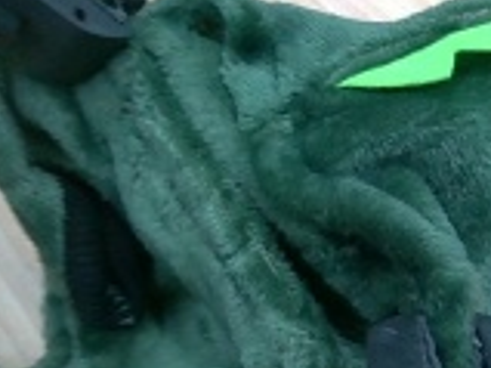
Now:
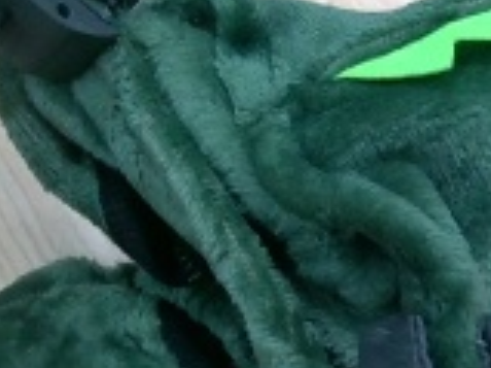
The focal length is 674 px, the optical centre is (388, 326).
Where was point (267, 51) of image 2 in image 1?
moved
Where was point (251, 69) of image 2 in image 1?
moved
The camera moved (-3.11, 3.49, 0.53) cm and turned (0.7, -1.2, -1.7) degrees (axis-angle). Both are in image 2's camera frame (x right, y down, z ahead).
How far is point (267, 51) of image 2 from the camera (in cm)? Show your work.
Match in image 1: it moved, so can't triangulate
Estimated depth ≈ 14.6 cm
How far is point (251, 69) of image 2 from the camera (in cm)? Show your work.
Match in image 1: it moved, so can't triangulate
Estimated depth ≈ 14.6 cm
